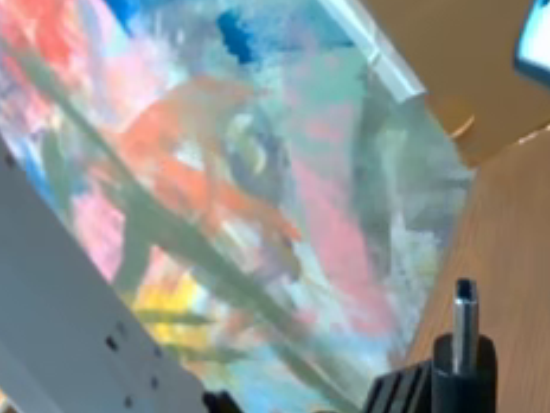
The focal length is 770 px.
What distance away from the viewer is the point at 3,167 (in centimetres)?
33.7

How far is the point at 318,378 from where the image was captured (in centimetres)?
127.5

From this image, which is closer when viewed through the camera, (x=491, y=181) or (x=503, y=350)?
(x=503, y=350)

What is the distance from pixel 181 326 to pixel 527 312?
2.836 ft

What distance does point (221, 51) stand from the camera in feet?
3.212

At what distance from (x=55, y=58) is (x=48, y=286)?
816mm

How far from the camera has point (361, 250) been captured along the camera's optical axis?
106.8 centimetres

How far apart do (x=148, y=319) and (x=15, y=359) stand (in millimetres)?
1057

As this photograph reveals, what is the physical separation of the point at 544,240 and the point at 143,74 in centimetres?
61.1

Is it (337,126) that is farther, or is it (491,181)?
(337,126)

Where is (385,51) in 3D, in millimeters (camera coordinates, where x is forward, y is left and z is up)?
(872, -126, 175)

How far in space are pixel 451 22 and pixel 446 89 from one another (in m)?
0.079

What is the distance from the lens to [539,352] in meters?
0.512

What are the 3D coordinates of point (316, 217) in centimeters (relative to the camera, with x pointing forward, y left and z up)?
(107.1, -6.1, -1.5)

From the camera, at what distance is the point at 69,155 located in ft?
3.959

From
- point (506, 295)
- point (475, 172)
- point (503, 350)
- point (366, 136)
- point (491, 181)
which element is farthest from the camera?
point (366, 136)

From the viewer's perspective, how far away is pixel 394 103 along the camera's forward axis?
0.909m

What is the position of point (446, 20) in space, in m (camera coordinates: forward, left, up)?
(0.813, -0.184, 0.199)

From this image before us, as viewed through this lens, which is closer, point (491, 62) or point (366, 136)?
point (491, 62)

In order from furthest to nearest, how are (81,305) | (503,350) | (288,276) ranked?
1. (288,276)
2. (503,350)
3. (81,305)

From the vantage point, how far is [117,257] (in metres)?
1.307

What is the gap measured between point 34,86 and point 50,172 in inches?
5.80

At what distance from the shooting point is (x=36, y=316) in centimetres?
33.7
